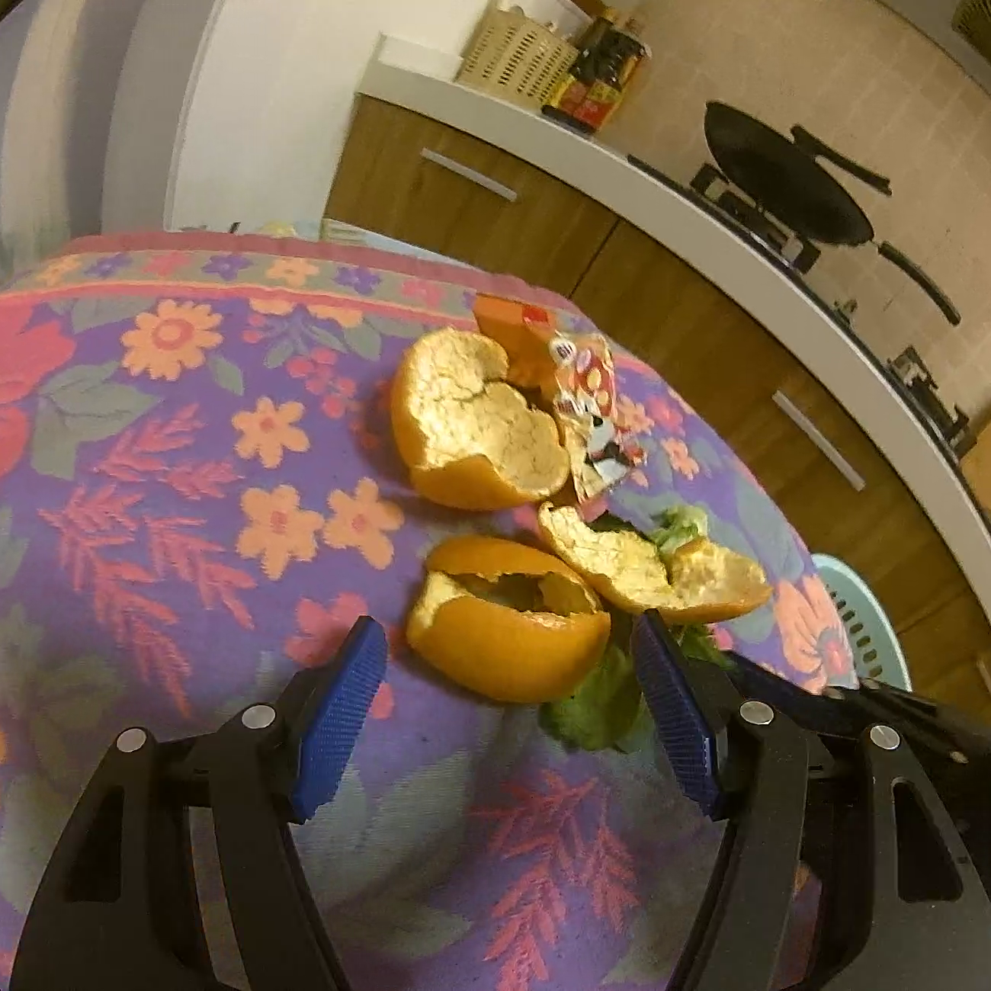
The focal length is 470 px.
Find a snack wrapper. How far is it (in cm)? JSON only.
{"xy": [569, 366], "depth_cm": 18.1}
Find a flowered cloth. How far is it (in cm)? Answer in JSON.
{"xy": [197, 507], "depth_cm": 12.4}
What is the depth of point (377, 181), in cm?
48.5
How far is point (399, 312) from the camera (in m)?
0.22
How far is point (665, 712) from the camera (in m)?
0.09
